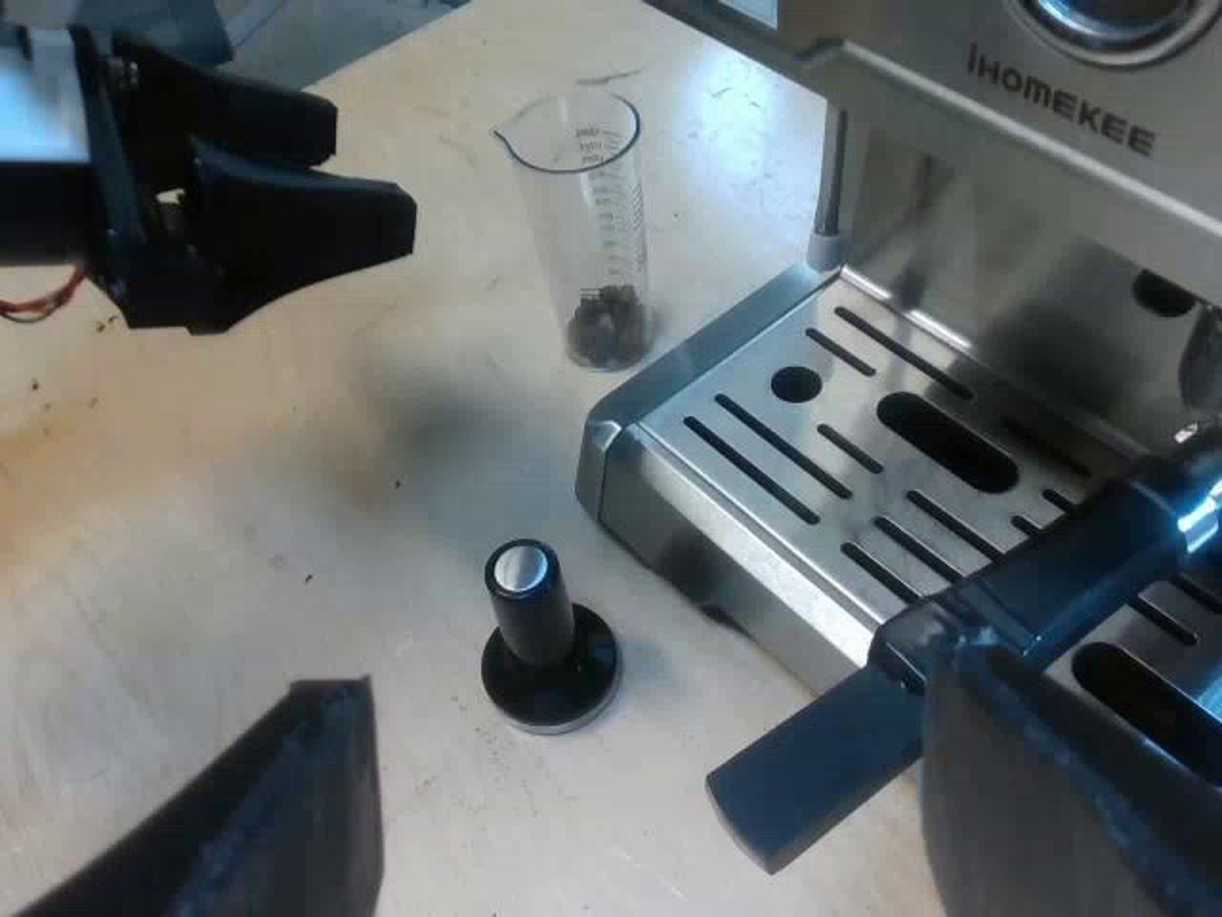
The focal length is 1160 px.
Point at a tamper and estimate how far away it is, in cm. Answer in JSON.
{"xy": [548, 640], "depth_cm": 39.9}
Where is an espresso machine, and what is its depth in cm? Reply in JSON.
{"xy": [917, 96], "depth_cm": 23.2}
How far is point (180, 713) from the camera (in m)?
0.44
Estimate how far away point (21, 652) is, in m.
0.46
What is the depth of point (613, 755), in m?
0.41
